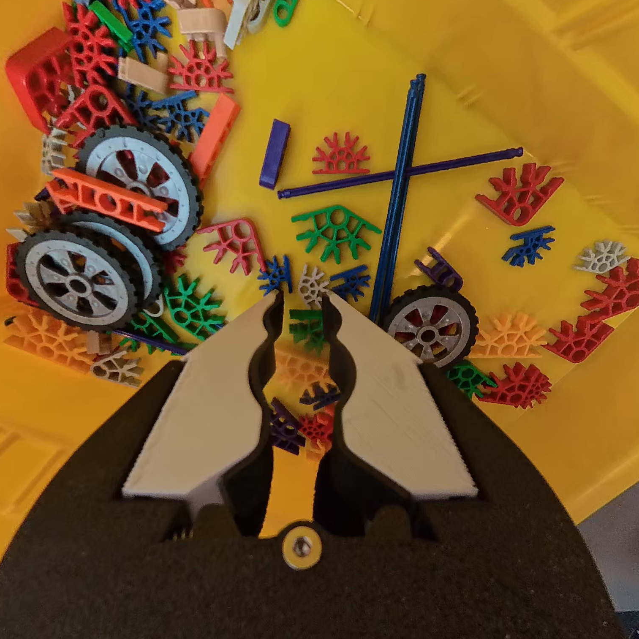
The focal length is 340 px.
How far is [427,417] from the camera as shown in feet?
0.260

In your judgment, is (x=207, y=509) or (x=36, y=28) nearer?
(x=207, y=509)

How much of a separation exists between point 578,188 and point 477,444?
12.3cm

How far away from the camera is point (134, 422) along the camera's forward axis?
7.5cm

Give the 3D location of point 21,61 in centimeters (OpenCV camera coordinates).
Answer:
(-9.5, -8.1, 10.8)

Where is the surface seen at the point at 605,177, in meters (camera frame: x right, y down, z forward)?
(0.099, -0.049, 0.125)

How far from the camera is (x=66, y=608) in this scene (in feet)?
0.143

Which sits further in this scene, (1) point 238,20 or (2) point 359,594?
(1) point 238,20

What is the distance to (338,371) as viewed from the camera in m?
0.106

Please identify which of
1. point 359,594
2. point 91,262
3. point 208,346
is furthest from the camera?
point 91,262

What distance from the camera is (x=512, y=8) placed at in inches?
3.36

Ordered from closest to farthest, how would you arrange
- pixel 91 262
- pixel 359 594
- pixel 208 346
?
pixel 359 594
pixel 208 346
pixel 91 262

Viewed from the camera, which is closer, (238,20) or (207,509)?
(207,509)

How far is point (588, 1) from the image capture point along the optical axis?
0.075 metres

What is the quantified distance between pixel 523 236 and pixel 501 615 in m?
0.142

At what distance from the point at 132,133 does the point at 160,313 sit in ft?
0.232

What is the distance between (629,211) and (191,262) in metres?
0.176

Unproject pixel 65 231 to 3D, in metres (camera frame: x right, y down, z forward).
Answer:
(-0.091, -0.031, 0.120)

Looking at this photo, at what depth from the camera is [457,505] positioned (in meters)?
0.062

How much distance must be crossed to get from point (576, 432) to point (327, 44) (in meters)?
0.195

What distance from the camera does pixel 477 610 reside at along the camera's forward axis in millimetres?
45

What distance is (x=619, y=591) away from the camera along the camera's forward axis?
0.900ft

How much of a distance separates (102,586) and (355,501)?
0.048 meters
